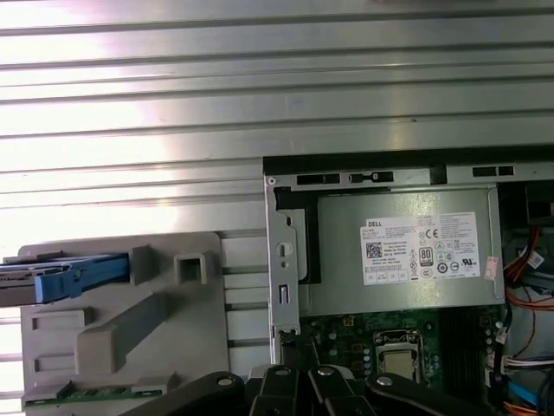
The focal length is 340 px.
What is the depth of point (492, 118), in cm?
38.9
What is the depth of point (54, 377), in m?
0.358
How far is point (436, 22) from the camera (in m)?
0.390
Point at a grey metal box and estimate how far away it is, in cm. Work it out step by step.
Location: (341, 292)
Opposite edges: (394, 193), (402, 308)
Span in pixels = √((402 - 394)² + (308 - 193)²) = 115 px
Actual span ≈ 7.4 cm
Depth = focal length · actual span / span in pixels = 340 · 7.4 / 115 = 21.9 cm
